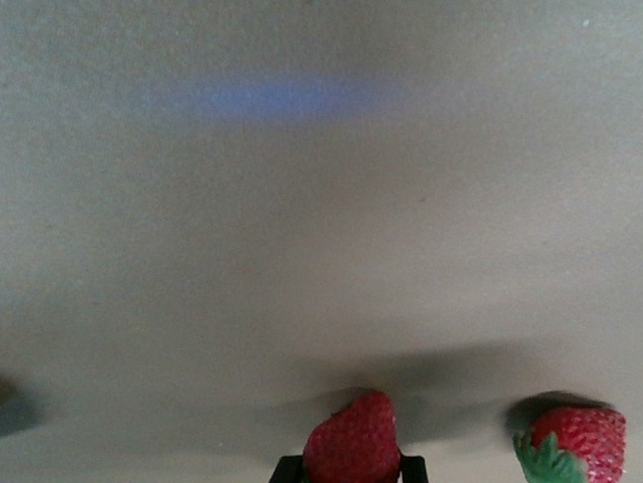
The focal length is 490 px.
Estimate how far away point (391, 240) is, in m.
0.123
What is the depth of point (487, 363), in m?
0.150
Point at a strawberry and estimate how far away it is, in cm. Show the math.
Location: (352, 457)
Opposite edges: (304, 464), (399, 450)
Span in the image = √((399 - 304)² + (464 - 450)²) = 96 px
Actual span ≈ 2.9 cm
Distance = focal length · actual span / span in the image = 490 · 2.9 / 96 = 14.8 cm
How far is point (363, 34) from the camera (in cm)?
9.5
